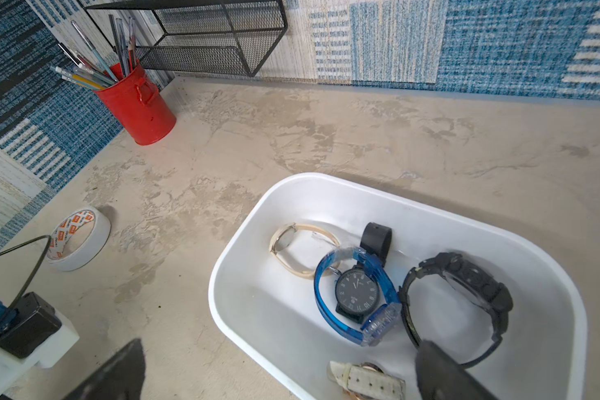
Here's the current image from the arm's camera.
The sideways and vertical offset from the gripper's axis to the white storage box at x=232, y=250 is 4.8 centimetres left and 6.8 centimetres down.
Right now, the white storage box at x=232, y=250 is 17.7 centimetres from the gripper tips.
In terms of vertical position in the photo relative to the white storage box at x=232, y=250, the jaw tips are further down.
